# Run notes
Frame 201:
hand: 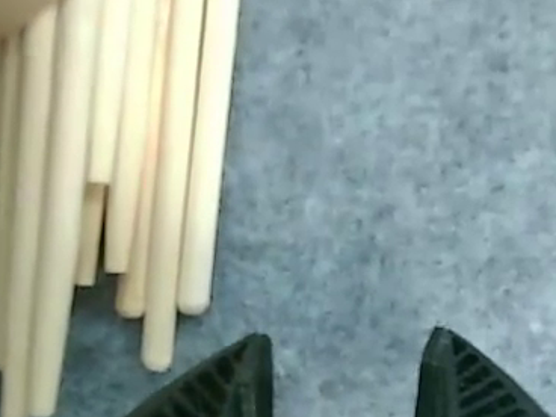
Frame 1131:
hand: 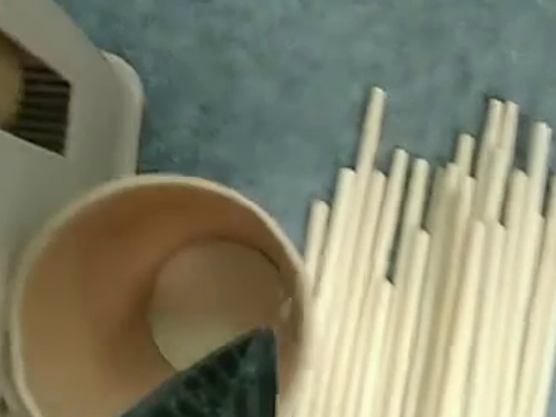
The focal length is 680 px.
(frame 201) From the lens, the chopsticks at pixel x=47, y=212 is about 11.5 centimetres away.
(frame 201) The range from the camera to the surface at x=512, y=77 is 12.5 centimetres.
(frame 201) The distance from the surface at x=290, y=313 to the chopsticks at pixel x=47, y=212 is 4.6 centimetres.
